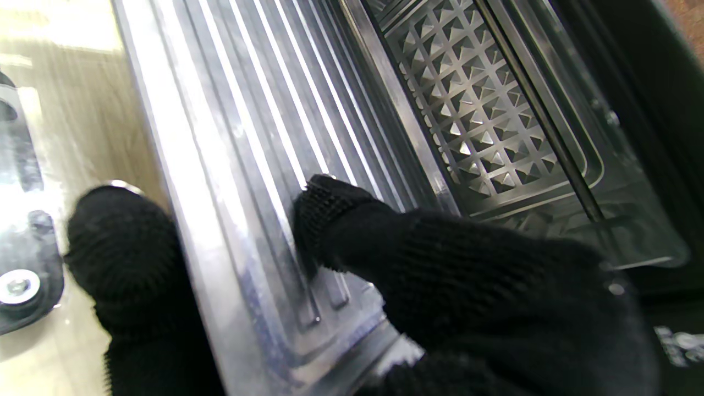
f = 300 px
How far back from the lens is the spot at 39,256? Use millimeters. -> Around 109 mm.
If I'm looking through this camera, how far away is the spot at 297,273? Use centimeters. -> Depth: 10.5 cm.
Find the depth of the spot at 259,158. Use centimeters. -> 11.1 cm, roughly.
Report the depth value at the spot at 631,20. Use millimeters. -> 84 mm.
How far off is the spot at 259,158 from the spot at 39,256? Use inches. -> It comes to 3.5 in.
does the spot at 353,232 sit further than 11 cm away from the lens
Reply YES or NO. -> NO
